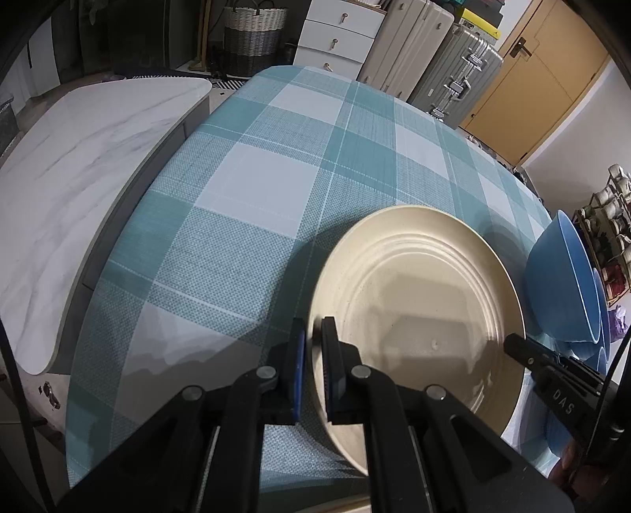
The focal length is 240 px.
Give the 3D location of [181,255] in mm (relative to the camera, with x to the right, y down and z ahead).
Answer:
(-82, -4, 135)

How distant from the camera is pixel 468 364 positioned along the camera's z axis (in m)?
0.151

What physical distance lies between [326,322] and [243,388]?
0.054m

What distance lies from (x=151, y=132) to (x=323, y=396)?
1.333ft

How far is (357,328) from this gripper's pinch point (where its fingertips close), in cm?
2.9

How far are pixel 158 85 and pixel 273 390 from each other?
580 millimetres

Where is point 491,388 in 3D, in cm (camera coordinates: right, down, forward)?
(15.3, 10.9, 14.4)

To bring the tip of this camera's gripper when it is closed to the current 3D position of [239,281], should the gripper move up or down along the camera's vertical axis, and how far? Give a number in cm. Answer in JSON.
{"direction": "up", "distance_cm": 2.3}

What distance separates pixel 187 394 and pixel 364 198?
0.181 metres

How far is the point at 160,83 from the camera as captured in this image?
33.3 centimetres

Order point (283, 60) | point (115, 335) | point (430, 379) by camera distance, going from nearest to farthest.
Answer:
point (115, 335)
point (430, 379)
point (283, 60)

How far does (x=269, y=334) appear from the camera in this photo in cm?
13.1

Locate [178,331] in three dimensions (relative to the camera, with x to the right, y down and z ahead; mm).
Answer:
(-76, 39, 117)

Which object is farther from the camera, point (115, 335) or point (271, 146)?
point (271, 146)

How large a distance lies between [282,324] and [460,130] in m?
2.092

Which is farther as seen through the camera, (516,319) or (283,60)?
(283,60)

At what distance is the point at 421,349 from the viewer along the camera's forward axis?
0.147 meters

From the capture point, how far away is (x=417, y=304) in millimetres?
159

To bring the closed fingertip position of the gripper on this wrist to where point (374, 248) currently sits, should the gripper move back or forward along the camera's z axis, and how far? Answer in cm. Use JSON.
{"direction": "forward", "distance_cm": 2.9}

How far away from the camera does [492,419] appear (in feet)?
0.409

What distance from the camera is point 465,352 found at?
155mm

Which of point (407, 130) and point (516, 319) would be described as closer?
point (516, 319)

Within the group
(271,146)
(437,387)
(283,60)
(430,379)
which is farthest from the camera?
(283,60)

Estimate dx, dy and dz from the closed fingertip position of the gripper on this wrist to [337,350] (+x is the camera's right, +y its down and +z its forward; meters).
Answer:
(0.010, 0.000, -0.039)

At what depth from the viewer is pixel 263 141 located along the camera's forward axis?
19.2 centimetres

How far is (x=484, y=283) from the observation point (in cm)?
17.7

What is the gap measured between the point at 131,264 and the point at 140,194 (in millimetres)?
231
